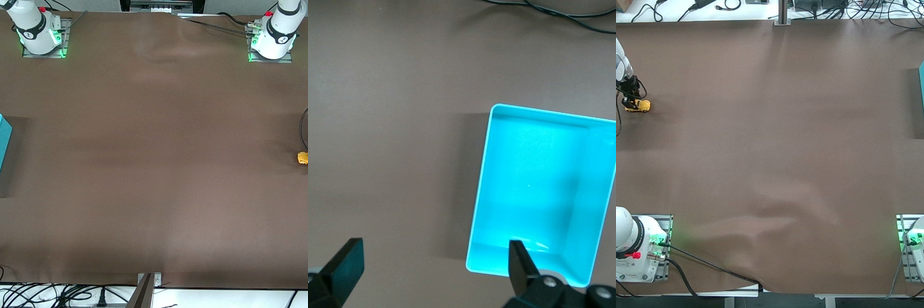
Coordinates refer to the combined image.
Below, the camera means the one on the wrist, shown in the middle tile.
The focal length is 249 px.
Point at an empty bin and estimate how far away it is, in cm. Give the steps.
Location: (556, 115)
Edge pixels: (478, 185), (607, 207)
Apparent size = √((607 - 478)² + (207 - 185)²) = 131 px
Real size ≈ 25.3 cm
Depth = focal length × real size / apparent size = 249 × 25.3 / 131 = 48.1 cm
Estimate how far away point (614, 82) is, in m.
0.527
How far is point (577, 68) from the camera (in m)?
0.526
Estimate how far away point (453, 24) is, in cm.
52.2
